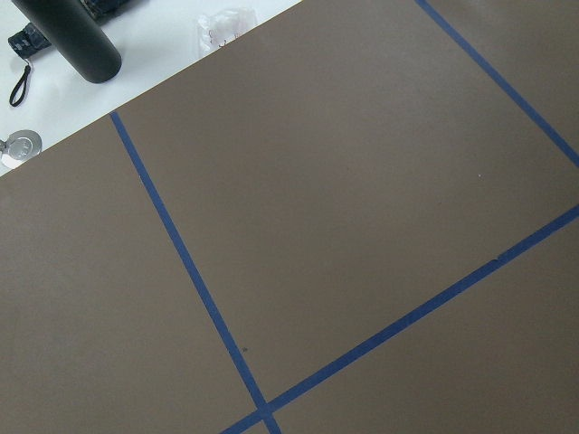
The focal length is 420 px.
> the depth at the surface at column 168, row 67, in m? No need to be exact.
about 0.68 metres
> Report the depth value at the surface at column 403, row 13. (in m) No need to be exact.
about 0.52 metres
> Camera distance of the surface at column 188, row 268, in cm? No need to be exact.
about 46 centimetres
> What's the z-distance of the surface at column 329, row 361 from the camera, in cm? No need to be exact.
about 41 centimetres
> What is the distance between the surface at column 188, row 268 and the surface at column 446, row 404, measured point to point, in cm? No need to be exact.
about 29 centimetres
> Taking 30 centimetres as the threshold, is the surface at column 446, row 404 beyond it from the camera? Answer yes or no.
yes
